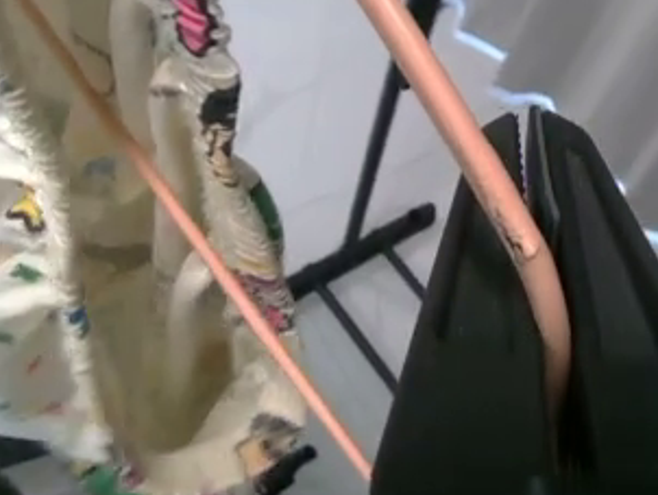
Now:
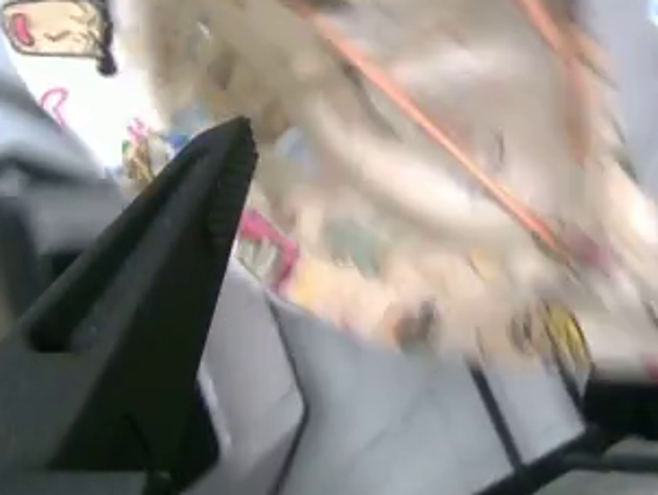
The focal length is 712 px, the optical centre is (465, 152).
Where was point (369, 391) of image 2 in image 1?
out of view
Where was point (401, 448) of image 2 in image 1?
out of view
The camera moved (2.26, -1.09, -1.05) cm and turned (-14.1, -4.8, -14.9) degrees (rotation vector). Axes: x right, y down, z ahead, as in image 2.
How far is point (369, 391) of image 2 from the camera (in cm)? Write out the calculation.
Same point in image 1: out of view, so can't triangulate
Depth by eye ~ 108.2 cm
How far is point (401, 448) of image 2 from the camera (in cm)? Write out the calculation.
Same point in image 1: out of view, so can't triangulate
Depth by eye ~ 106.8 cm
